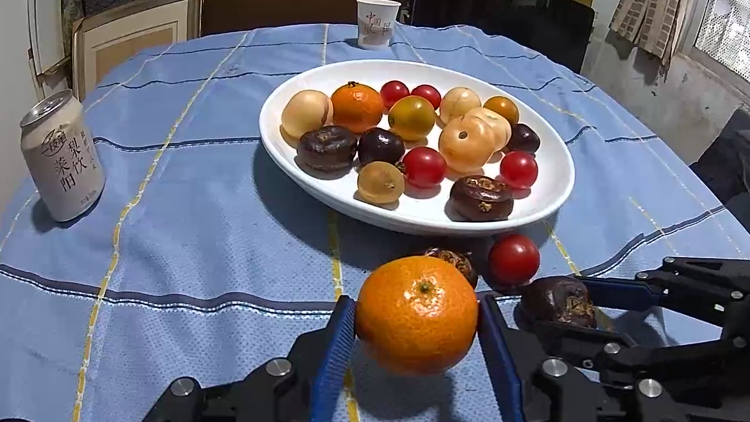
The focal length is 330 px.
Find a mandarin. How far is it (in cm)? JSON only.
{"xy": [416, 314], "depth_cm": 10.5}
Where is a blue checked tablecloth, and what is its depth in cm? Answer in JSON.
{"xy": [177, 254], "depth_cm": 16.0}
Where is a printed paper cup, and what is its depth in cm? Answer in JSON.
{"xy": [378, 22], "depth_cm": 45.4}
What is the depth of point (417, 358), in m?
0.10
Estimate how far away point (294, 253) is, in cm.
18.2
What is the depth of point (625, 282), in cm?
15.9
